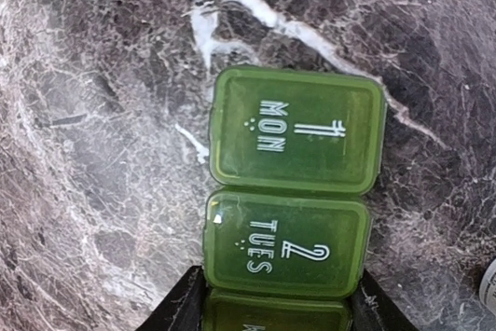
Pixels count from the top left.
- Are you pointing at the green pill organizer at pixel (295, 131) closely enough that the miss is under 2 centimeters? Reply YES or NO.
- NO
